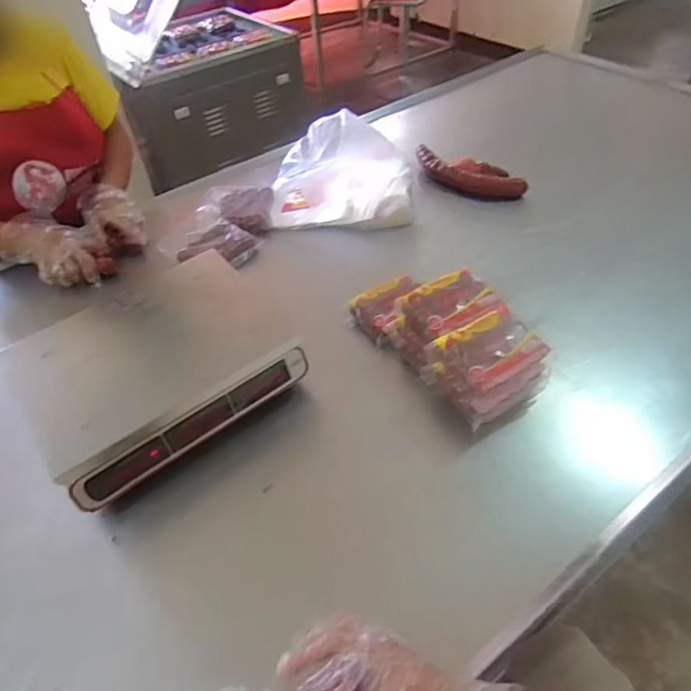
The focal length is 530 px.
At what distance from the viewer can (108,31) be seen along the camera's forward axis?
1.822 m

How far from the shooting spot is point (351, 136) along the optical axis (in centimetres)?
102.9

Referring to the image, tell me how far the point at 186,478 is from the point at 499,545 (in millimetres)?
441

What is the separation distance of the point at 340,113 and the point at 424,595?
2.767 ft

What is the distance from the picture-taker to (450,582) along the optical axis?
0.720 metres

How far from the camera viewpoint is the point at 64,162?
3.450 feet

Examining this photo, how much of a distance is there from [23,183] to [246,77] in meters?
1.109

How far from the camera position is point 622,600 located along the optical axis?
1.286 m

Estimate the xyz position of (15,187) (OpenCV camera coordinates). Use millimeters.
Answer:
(-629, -302, 1017)

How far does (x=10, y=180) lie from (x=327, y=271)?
63.0 cm

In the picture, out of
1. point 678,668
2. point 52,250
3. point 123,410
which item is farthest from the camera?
point 678,668

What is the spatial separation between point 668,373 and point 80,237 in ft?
3.406

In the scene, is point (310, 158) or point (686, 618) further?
point (686, 618)

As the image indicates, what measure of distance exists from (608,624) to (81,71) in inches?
66.48

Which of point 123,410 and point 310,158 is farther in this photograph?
point 310,158

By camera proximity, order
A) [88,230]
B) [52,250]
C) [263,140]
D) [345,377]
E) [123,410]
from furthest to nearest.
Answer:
1. [263,140]
2. [88,230]
3. [52,250]
4. [345,377]
5. [123,410]

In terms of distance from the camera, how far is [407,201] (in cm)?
105.5

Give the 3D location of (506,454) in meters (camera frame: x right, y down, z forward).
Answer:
(0.234, 0.158, 0.776)

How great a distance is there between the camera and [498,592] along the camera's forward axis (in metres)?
0.721

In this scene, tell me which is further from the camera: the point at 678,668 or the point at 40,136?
the point at 678,668

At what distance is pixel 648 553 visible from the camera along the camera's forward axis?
137.4 cm

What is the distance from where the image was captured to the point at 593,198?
976 millimetres

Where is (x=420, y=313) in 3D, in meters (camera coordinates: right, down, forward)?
(0.107, -0.045, 0.762)
